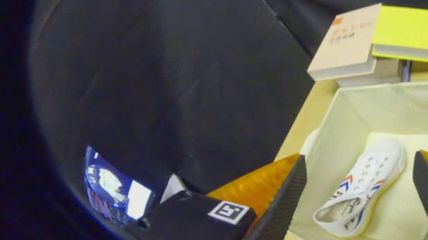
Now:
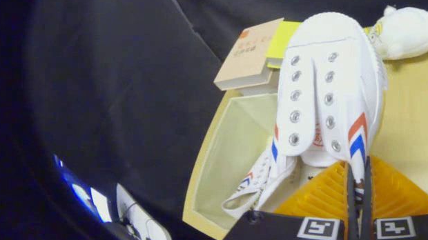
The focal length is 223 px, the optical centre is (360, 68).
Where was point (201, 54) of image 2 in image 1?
[285, 42]
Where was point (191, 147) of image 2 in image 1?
[268, 139]
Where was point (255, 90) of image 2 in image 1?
[357, 81]
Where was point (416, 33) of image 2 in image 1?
out of view
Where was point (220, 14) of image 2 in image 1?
[306, 2]
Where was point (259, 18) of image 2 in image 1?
[352, 5]
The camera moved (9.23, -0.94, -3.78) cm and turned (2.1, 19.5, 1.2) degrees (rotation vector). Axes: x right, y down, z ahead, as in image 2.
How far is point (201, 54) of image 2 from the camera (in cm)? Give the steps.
Same point in image 1: (285, 42)
Lens distortion: too large to triangulate
Depth ≈ 80.7 cm
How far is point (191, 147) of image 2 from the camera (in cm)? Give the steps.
Same point in image 1: (268, 139)
Lens distortion: too large to triangulate
Depth ≈ 70.2 cm
